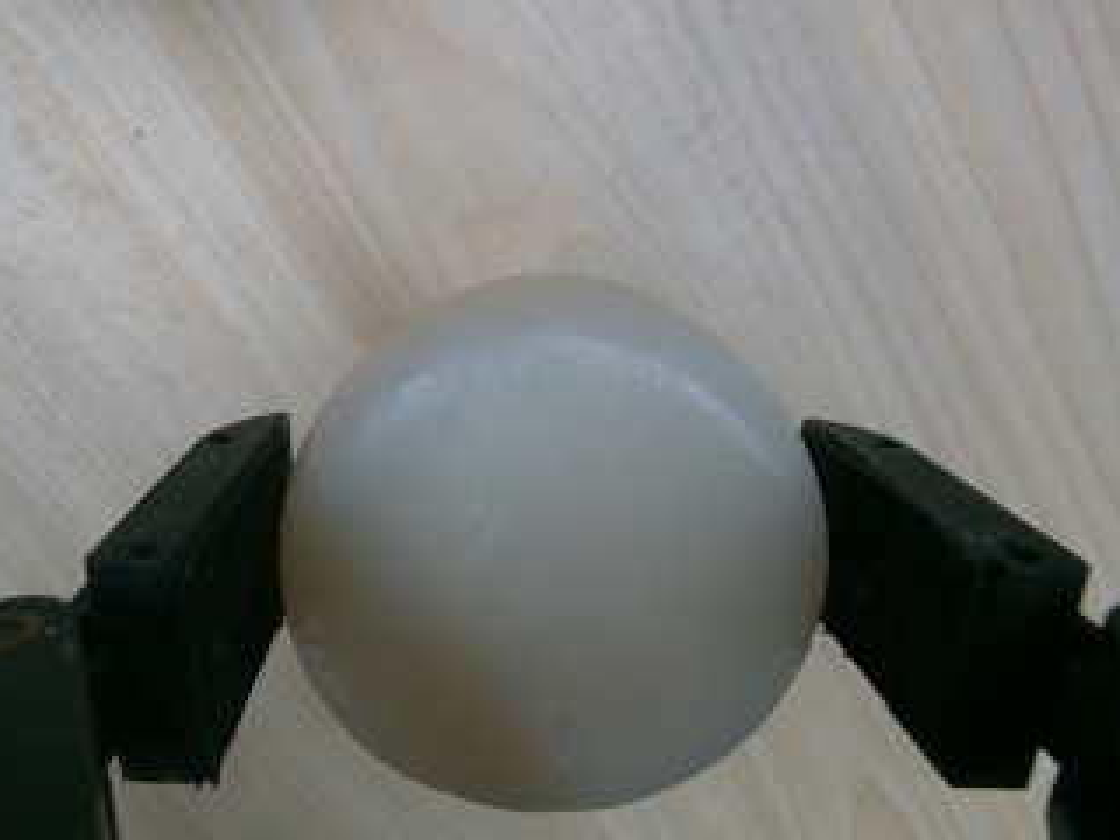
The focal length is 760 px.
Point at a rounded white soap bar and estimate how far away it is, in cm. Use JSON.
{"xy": [554, 516], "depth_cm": 7.6}
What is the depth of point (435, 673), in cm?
8.0
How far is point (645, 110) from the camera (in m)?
0.156
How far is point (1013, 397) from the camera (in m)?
0.184
